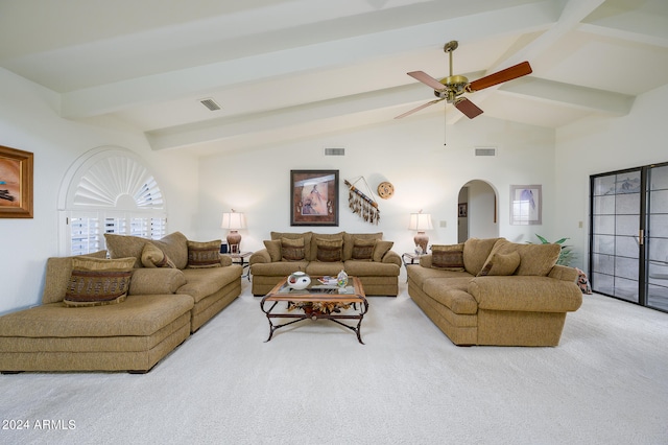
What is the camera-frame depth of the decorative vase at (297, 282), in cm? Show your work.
Edge pixels: (286, 280), (311, 280)
Actual size across the view ≈ 27.5 cm
Size in the image = 311 - 286 = 25 px
Focal length ≈ 270 px
Depth = focal length * actual size / size in the image = 270 * 27.5 / 25 = 297.0 cm
